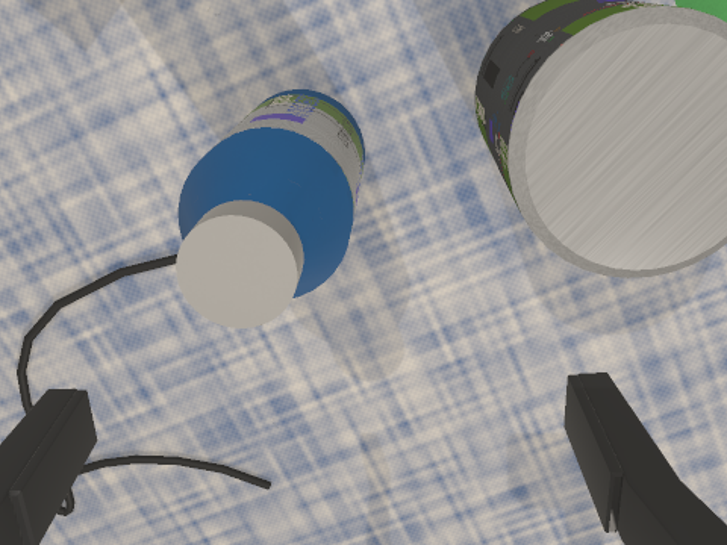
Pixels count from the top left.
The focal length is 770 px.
In terms of distance to the camera, which is greater: pixel [264, 397] or the can at [630, 130]?
Pixel [264, 397].

In terms of distance to the camera, which is greater: pixel [562, 227] or pixel [523, 414]?
Pixel [523, 414].

In terms of distance to the camera, which is greater: the bottle at [270, 209] or pixel [171, 90]?
Pixel [171, 90].

In terms of distance to the camera, which is greater: pixel [505, 165] or pixel [15, 262]?
Pixel [15, 262].

Is pixel [685, 480] less than 250 mm away from where the picture was taken?
No.

what is distance between pixel [171, 90] and the can at [630, 130]
Answer in millimetres.
188 mm.

Distance from pixel [562, 227] to the bottle at [270, 209]? Answer in millimetres.
80 mm.

